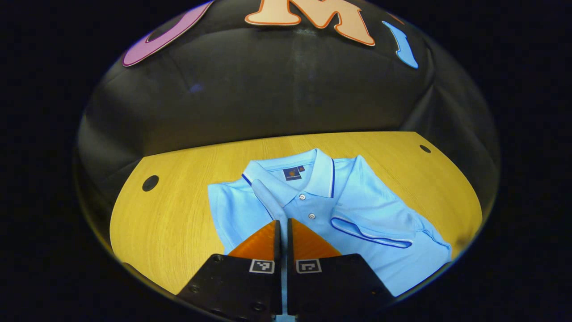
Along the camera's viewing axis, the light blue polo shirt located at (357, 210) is 6.5 inches out.
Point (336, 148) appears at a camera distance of 11.7 inches.
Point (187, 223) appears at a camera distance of 5.8 inches.
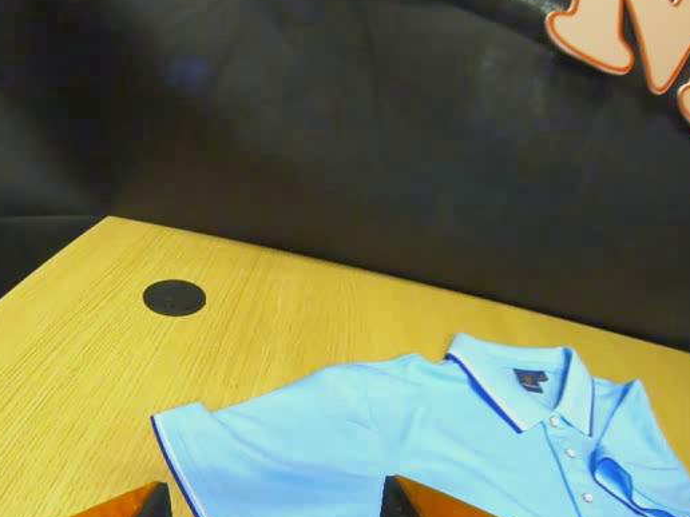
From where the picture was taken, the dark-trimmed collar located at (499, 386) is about 11.7 inches away.
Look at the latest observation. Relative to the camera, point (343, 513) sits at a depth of 7.0 inches.
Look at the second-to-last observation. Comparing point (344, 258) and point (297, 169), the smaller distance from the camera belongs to point (344, 258).
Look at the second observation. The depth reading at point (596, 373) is 14.5 inches.
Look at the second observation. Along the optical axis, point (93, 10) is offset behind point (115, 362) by 1.9 inches.
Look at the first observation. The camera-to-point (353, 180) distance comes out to 8.3 inches.
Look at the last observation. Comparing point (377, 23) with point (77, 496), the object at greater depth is point (377, 23).
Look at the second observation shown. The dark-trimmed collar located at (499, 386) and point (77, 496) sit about 11.4 inches from each other.
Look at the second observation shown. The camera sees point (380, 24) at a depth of 12.8 inches.
